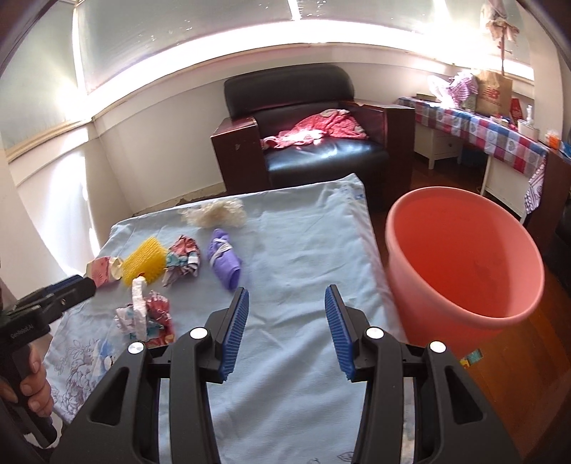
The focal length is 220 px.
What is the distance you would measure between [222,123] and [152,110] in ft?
1.980

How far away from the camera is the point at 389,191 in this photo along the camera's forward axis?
3.260 ft

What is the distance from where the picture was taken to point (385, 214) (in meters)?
1.057

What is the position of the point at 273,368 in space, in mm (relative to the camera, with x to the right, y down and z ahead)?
(-11, 113, 162)

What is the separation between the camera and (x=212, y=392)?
0.485 ft

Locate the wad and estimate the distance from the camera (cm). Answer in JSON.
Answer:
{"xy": [145, 316], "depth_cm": 18.5}

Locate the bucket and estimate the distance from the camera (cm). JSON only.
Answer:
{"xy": [464, 314], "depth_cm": 12.0}

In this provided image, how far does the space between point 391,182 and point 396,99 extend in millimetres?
1033

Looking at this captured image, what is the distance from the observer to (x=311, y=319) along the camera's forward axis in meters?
0.195

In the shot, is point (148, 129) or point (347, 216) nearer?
point (347, 216)

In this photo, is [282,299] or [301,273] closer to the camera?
[282,299]

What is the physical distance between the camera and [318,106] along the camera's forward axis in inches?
45.00

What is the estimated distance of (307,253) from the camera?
0.267 m

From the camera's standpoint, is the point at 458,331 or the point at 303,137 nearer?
the point at 458,331

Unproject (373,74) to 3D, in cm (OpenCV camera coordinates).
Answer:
(65.2, -121.1, 122.3)

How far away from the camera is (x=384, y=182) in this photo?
37.68 inches

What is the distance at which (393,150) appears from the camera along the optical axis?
0.862m

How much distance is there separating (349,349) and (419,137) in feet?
6.104

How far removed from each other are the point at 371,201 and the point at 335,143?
0.328 meters
